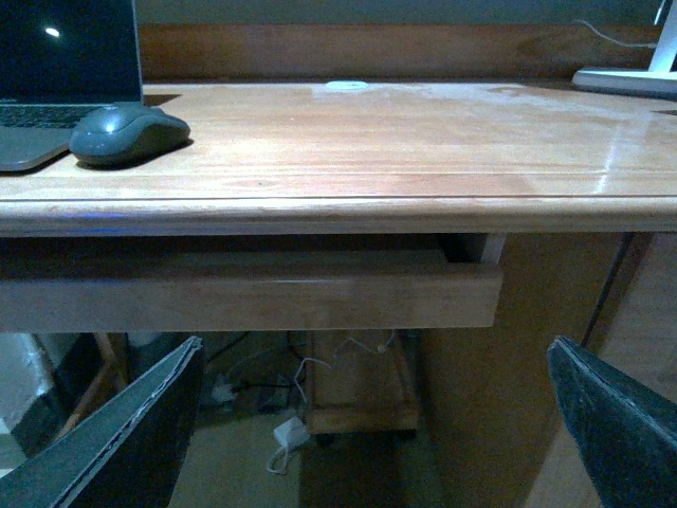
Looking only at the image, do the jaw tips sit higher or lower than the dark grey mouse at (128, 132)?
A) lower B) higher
A)
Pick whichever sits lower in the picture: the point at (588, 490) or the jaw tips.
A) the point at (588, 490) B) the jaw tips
A)
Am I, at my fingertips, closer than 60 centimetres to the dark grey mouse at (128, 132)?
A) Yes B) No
A)
